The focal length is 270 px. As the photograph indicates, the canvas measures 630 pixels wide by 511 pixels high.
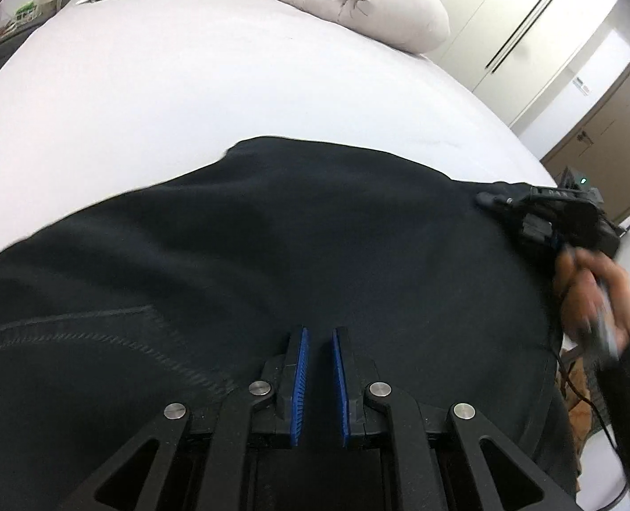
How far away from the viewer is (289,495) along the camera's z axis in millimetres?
81

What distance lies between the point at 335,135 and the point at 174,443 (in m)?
0.25

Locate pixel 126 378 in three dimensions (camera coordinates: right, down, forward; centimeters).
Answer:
(-7.3, 4.6, 8.1)

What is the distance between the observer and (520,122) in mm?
1561

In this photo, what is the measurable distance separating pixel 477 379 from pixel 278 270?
0.437 feet

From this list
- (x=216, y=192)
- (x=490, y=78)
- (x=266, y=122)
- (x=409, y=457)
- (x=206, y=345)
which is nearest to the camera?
(x=409, y=457)

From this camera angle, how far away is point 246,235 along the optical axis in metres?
0.14

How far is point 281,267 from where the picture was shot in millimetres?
133

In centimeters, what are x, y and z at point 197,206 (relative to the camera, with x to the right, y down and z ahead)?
(-6.0, -2.6, 13.2)

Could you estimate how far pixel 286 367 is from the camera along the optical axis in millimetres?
87

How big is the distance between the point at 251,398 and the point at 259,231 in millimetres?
87

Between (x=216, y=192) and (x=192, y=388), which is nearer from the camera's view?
(x=192, y=388)

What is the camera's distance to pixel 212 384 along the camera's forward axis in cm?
9.3

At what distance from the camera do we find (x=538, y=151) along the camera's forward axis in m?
1.66

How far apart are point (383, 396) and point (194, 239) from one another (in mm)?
107

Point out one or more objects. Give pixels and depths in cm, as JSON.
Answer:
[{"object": "black pants", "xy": [281, 255], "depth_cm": 13.6}, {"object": "white bed", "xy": [148, 90], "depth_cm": 18.8}]

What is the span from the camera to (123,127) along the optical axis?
0.512 ft

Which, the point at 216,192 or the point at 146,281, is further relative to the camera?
the point at 216,192
